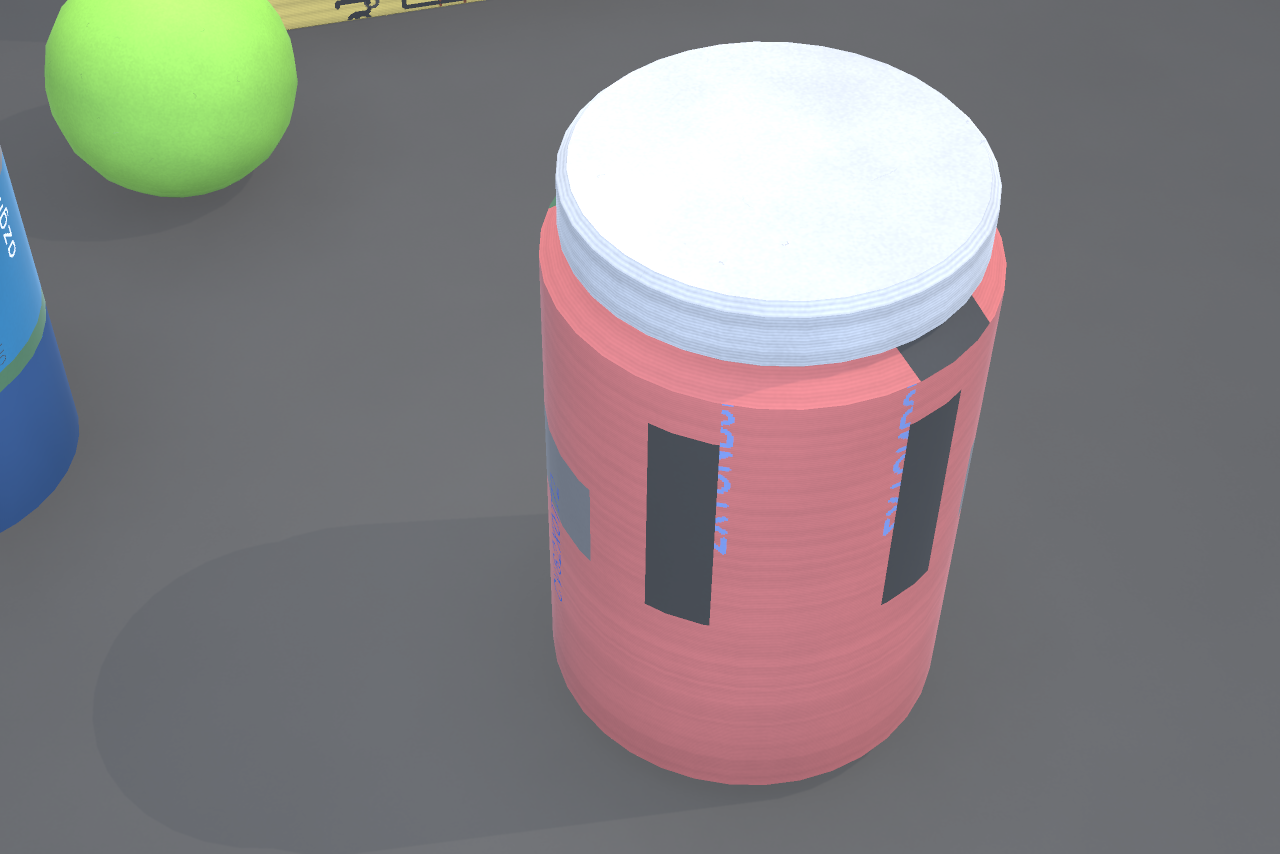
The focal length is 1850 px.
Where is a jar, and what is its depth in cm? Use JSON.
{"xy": [761, 400], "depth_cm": 31.9}
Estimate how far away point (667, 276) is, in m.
0.312
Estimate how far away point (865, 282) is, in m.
0.312
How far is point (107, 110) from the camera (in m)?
0.507
